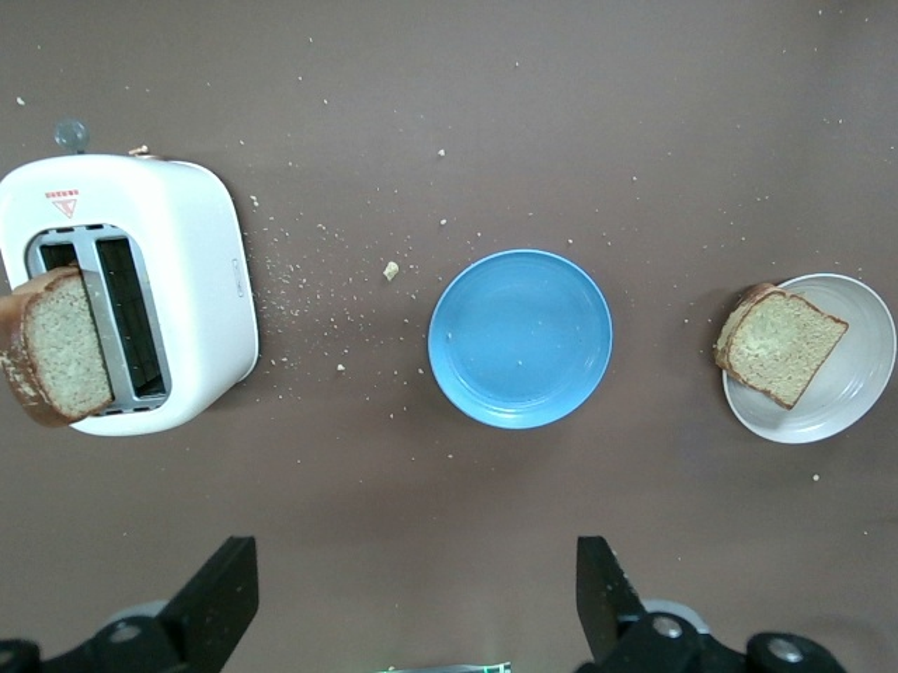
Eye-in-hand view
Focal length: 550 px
1. Which ways, and how much each, should the gripper shift so its fingertips land on the blue plate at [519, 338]? (in metres)
0.082m right / 0.029m up / 0.438m forward
